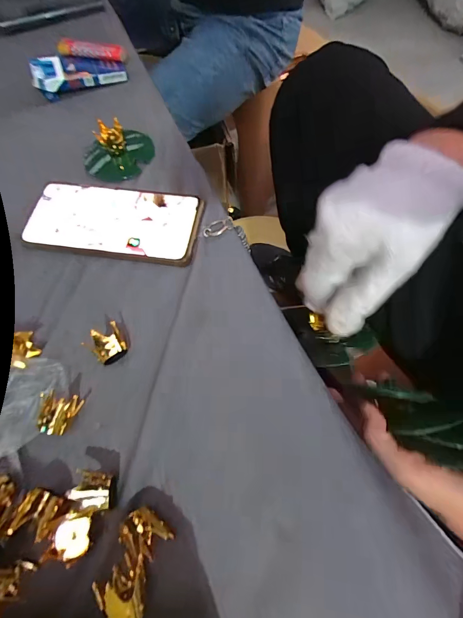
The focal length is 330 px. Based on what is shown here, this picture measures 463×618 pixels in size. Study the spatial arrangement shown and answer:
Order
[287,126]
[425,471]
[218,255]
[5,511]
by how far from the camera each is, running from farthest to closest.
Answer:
[287,126]
[218,255]
[425,471]
[5,511]

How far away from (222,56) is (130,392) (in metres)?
0.692

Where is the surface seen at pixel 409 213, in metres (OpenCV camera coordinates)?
(0.117, -0.063, 0.213)

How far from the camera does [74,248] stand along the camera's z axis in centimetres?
30.0

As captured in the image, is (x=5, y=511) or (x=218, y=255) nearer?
(x=5, y=511)

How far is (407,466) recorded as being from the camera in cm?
24.2

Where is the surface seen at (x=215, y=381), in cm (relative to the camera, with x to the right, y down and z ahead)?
(-1.2, 5.5, 24.6)

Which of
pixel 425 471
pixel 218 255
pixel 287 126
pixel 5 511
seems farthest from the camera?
pixel 287 126

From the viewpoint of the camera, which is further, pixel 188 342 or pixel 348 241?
pixel 188 342

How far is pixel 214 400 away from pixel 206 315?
0.222 ft

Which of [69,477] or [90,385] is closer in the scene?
[69,477]

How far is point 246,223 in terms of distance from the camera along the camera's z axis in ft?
2.797

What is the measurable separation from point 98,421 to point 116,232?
16.5cm

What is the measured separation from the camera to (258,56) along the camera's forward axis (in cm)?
68.5

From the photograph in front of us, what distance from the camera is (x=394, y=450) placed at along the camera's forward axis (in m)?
0.247

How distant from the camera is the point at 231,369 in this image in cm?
24.8

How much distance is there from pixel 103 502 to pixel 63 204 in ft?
0.868

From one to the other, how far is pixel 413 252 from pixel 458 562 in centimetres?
20.0

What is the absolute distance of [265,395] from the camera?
0.240 meters

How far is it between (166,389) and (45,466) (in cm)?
9.7

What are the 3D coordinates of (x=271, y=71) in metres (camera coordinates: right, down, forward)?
(0.090, -0.530, 0.725)

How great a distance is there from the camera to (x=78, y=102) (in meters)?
0.403

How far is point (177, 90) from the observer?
0.641 meters
